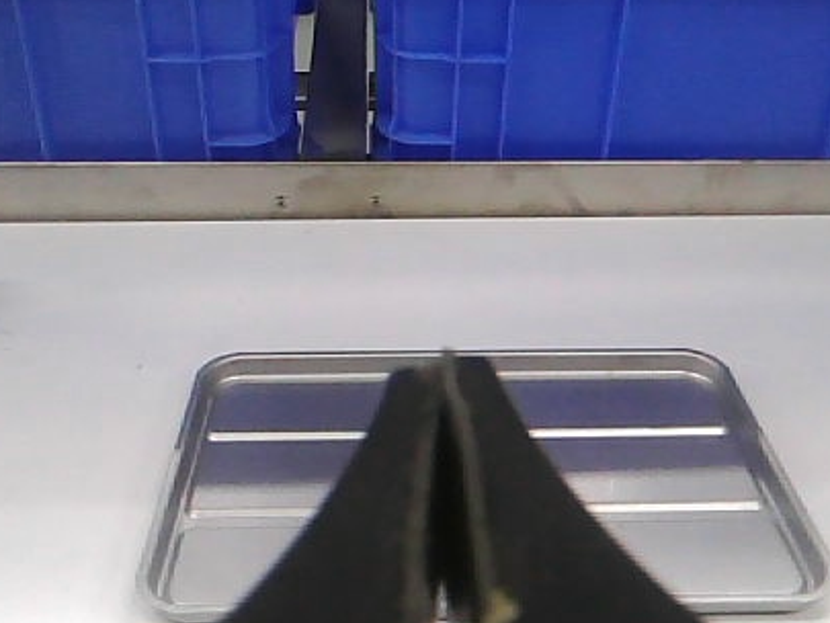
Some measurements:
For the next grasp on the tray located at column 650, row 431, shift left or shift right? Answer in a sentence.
With respect to the fingers, the tray located at column 650, row 431 is located on the right.
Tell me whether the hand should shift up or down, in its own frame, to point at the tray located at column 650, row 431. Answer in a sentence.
In the tool frame, the vertical direction toward the tray located at column 650, row 431 is down.
